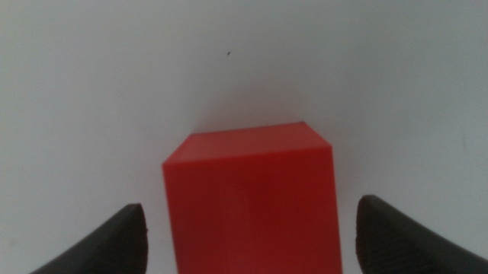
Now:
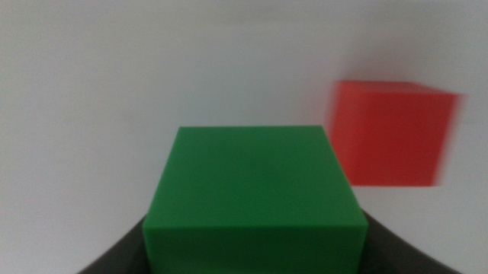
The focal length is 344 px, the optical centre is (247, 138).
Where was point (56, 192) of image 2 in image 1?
out of view
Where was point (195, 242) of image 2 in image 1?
moved
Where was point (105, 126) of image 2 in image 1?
out of view
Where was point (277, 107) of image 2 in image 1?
out of view
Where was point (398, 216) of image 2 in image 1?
out of view
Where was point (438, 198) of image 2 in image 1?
out of view
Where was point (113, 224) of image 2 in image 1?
out of view
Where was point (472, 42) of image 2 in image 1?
out of view
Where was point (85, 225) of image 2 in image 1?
out of view
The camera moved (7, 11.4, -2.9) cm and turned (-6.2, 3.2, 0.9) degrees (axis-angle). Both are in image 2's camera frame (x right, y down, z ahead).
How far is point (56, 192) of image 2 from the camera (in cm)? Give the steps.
In image 1: out of view, so can't triangulate
Depth by eye ~ 23.0 cm
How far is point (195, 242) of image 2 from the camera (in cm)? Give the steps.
In image 1: it moved, so can't triangulate
Depth by eye ~ 9.1 cm
